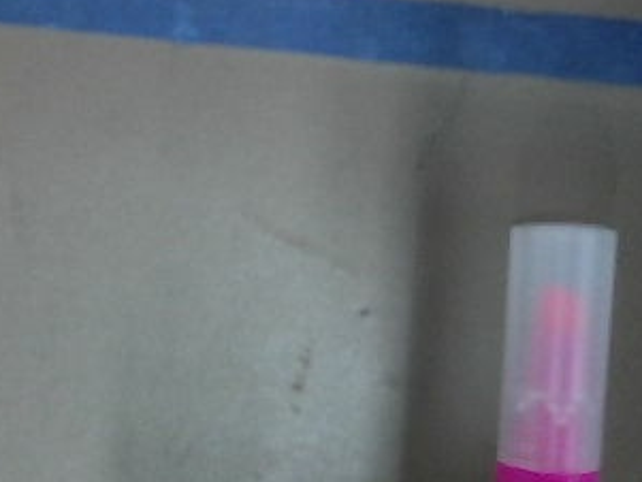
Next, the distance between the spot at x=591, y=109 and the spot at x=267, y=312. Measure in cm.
~6.1 centimeters

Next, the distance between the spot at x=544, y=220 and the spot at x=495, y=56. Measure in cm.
~2.7 centimeters

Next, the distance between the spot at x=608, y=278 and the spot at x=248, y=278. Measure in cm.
~5.7 centimeters

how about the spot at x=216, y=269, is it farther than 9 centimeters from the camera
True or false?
True.

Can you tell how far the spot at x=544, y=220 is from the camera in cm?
Maybe 15.6 centimeters.

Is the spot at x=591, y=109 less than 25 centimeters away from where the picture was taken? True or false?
True.

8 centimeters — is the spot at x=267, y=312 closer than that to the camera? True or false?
False.

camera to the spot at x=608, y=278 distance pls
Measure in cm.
I'd say 14.7 centimeters.

